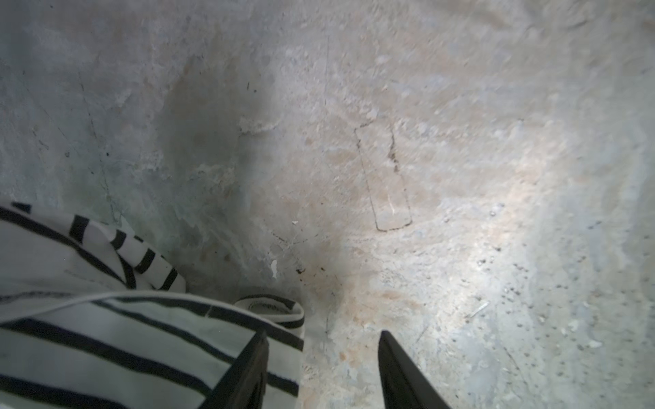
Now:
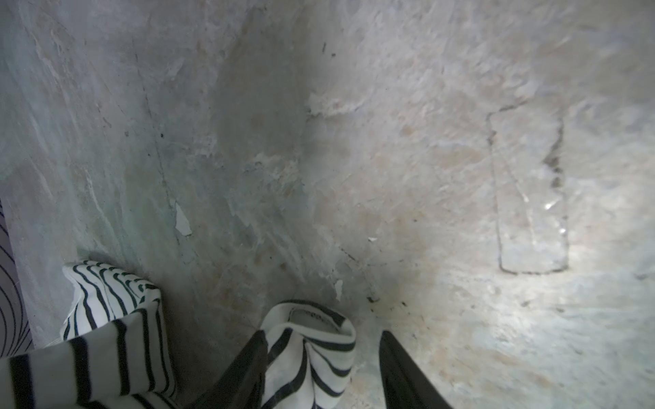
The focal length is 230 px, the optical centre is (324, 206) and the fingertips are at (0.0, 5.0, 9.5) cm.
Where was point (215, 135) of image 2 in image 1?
[161, 151]
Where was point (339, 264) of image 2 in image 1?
[272, 246]
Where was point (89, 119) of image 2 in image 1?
[20, 142]
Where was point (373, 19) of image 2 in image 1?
[279, 69]
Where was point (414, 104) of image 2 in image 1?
[311, 124]
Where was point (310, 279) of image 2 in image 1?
[250, 264]
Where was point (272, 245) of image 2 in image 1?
[216, 240]
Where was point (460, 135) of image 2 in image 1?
[341, 143]
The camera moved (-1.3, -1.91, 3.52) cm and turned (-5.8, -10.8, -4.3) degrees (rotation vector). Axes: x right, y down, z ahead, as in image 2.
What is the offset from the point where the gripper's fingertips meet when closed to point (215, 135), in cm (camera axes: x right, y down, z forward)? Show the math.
Match in image 1: (161, 151)
Lens distortion: small
Corrected for the turn = (161, 151) rotated by (5.8, 10.8, 4.3) degrees = (220, 123)
Shift in y = 123 − 135 = -12 px
Pixels from centre = 123 − 206 = -83 px
Depth = (focal length × move down − pixels from centre × move ahead) / shift = (230 × (-1.91) − (-83) × 3.52) / (-12) = (-439.3 − (-292.16)) / (-12) = -147.14 / (-12) = 12.3 cm
Right of the camera ≈ -5.8 cm
Down from the camera ≈ -3.6 cm
Offset = (right, down, depth) − fingertips = (-5.8, -3.6, 12.3) − (0.0, 5.0, 9.5) = (-5.8, -8.6, 2.8) cm
Would closing now pinch that exact spot? no
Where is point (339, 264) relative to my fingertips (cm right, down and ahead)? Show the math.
Match in image 1: (272, 246)
Lens distortion: small
Corrected for the turn = (272, 246) rotated by (5.8, 10.8, 4.3) degrees = (315, 219)
Shift in y = 219 − 264 = -45 px
Pixels from centre = 219 − 206 = 13 px
Depth = (focal length × move down − pixels from centre × move ahead) / shift = (230 × (-1.91) − 13 × 3.52) / (-45) = (-439.3 − 45.76) / (-45) = -485.06 / (-45) = 10.8 cm
Right of the camera ≈ 0.7 cm
Down from the camera ≈ 2.5 cm
Offset = (right, down, depth) − fingertips = (0.7, 2.5, 10.8) − (0.0, 5.0, 9.5) = (0.7, -2.5, 1.3) cm
Would closing now pinch that exact spot? no
